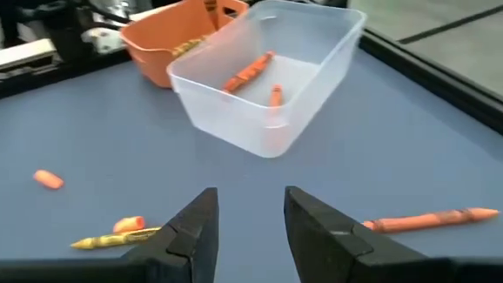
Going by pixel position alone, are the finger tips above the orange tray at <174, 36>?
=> No.
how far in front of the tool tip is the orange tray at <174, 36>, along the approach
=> I'd say 35.0 cm.
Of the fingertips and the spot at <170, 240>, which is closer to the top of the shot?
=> The fingertips are closer to the top edge than the spot at <170, 240>.
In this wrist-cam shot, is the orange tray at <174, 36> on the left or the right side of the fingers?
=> left
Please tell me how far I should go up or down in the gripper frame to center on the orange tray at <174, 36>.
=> Estimate: 7.5 cm up.
